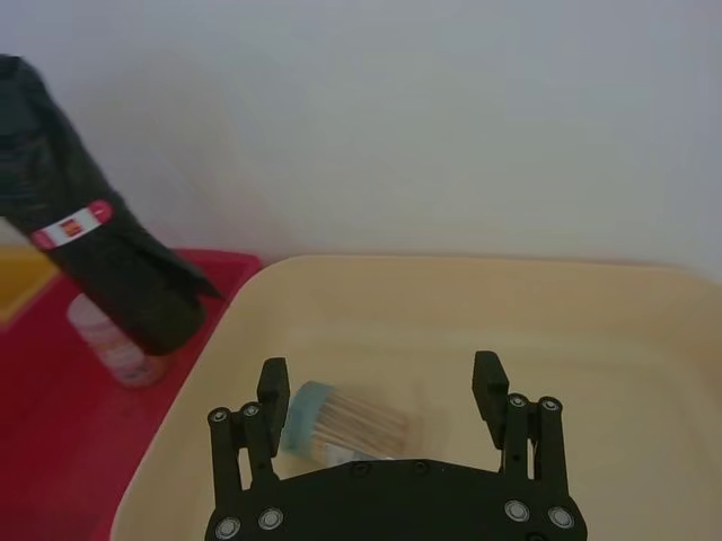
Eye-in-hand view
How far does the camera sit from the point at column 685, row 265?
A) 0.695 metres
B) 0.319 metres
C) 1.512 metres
B)
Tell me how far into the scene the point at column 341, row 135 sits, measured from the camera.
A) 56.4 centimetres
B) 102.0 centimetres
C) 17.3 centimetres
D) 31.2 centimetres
D)
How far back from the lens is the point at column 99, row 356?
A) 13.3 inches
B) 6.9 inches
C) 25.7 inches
A)
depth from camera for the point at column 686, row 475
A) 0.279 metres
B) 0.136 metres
A)
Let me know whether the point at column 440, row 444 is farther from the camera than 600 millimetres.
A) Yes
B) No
B)
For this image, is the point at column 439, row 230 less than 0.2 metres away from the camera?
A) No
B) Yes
A)
